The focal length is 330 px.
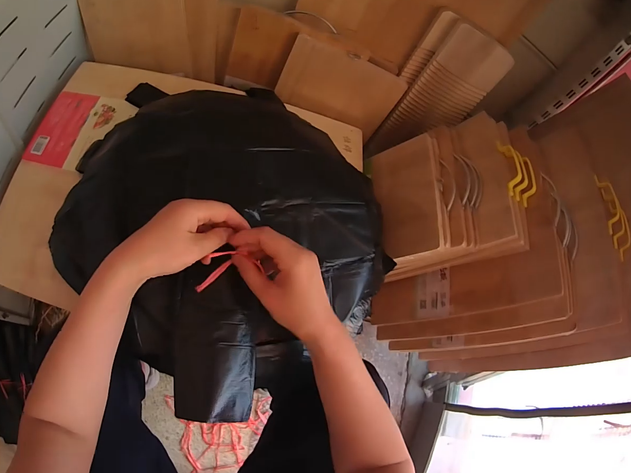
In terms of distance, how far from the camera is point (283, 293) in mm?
311

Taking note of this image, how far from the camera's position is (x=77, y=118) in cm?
47.5

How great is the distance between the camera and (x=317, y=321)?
30.9 centimetres

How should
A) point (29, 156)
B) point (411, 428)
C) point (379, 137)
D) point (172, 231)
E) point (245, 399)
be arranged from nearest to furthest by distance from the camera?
point (172, 231)
point (245, 399)
point (29, 156)
point (379, 137)
point (411, 428)

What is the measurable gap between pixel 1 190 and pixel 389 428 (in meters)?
0.739

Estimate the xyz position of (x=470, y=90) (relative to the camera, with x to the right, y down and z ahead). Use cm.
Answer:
(36.9, -32.8, 63.7)

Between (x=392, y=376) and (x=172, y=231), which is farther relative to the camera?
(x=392, y=376)

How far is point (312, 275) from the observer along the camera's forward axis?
31.5 cm

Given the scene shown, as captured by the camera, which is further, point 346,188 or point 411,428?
point 411,428

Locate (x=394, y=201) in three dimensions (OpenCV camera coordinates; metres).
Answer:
(0.158, -0.069, 0.631)

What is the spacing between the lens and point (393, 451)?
30.5 centimetres

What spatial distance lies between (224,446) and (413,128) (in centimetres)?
96.1

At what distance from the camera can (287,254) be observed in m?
0.308

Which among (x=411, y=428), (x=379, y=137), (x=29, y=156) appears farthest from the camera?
(x=411, y=428)

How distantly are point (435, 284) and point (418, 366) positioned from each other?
455 mm

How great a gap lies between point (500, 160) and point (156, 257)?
632 mm

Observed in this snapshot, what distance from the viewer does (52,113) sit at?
17.86 inches

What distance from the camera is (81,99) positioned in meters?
0.486

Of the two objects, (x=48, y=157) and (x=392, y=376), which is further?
(x=392, y=376)

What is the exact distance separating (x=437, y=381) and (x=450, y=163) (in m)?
0.764

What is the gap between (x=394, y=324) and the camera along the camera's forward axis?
746mm

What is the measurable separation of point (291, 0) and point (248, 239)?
556 millimetres

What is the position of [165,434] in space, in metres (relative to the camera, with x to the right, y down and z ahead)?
(-0.370, 0.523, 0.666)
